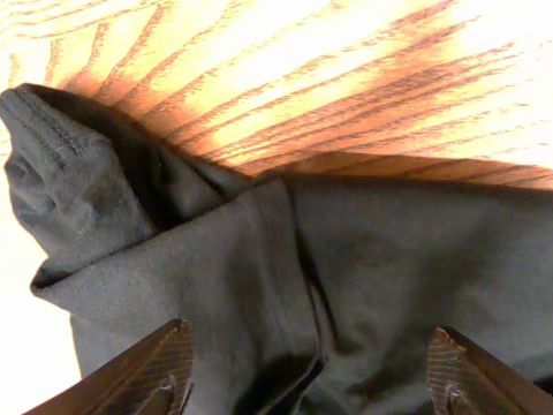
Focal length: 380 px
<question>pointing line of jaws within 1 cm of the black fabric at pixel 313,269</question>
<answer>no</answer>
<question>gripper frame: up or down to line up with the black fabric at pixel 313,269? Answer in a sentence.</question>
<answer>In the tool frame, pointing straight at the black fabric at pixel 313,269 requires the gripper to move down.</answer>
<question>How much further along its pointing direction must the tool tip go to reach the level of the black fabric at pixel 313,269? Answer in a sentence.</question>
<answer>In the gripper's forward direction, the gap from the tips to the black fabric at pixel 313,269 measures 69 mm.</answer>
